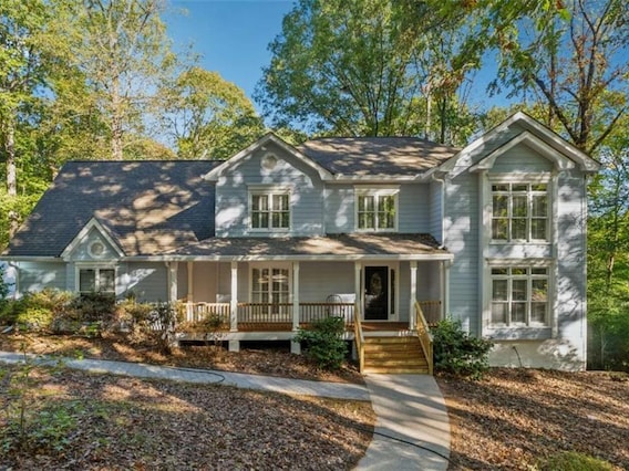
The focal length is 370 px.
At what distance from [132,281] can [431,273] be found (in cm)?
1107

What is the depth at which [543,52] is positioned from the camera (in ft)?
52.1

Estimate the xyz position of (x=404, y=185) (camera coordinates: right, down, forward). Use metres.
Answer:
(3.31, -1.86, 13.68)

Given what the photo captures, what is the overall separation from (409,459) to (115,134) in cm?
2322

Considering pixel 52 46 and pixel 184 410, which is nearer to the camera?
pixel 184 410

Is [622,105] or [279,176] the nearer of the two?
[279,176]

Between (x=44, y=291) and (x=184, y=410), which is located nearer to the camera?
(x=184, y=410)

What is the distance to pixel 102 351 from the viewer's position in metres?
10.7

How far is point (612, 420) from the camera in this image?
28.0 ft

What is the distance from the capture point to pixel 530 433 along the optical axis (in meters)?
7.35

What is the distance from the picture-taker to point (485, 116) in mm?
25084

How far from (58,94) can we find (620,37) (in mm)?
30240

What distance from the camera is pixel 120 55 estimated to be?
21897 millimetres

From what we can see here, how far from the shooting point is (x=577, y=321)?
39.8ft

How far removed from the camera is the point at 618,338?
14.7 metres

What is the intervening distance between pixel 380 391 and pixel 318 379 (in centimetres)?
169

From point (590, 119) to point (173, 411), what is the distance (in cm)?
2088

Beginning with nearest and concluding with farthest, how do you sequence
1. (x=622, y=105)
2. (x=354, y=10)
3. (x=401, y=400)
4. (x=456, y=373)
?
(x=401, y=400) < (x=456, y=373) < (x=622, y=105) < (x=354, y=10)

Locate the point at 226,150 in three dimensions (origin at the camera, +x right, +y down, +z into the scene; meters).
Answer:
(-7.10, -6.81, 29.39)

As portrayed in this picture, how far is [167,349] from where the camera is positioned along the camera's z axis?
10932mm

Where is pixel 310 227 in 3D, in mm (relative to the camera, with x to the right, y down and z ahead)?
(-150, -299, 13213)

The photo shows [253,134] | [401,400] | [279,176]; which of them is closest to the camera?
[401,400]

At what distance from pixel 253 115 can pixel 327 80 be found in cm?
752
